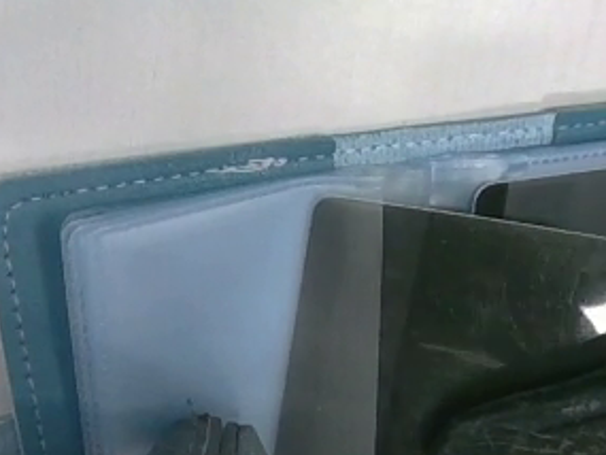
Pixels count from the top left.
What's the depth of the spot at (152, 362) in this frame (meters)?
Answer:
0.133
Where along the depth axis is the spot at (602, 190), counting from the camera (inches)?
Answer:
6.2
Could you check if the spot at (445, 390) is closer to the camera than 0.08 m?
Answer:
no
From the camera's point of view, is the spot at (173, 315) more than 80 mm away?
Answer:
yes
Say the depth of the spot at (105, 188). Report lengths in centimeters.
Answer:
12.5
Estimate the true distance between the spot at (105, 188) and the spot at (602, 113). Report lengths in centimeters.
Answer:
9.3
